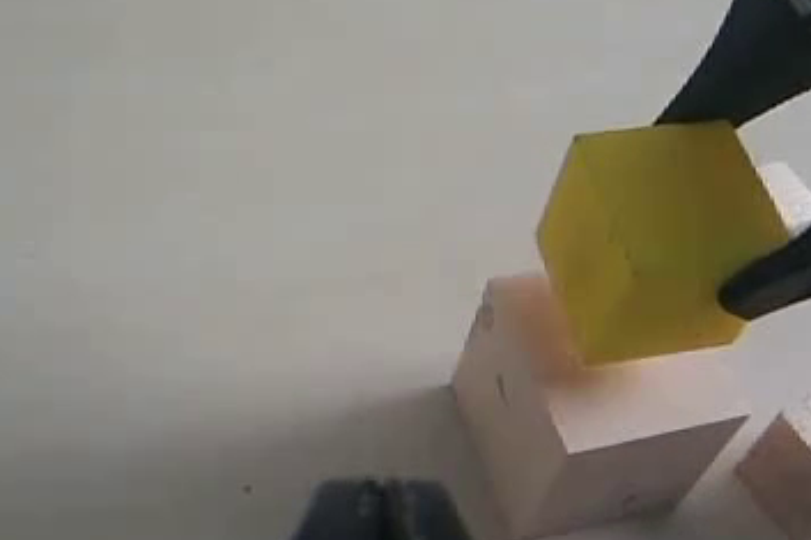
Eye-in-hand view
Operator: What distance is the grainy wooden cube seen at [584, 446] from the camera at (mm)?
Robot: Maybe 405 millimetres.
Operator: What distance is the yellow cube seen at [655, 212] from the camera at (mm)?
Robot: Maybe 369 millimetres.
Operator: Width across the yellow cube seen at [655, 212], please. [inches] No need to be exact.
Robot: 3 inches wide.
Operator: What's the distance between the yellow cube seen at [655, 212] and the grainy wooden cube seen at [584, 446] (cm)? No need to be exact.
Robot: Roughly 9 centimetres in a straight line.
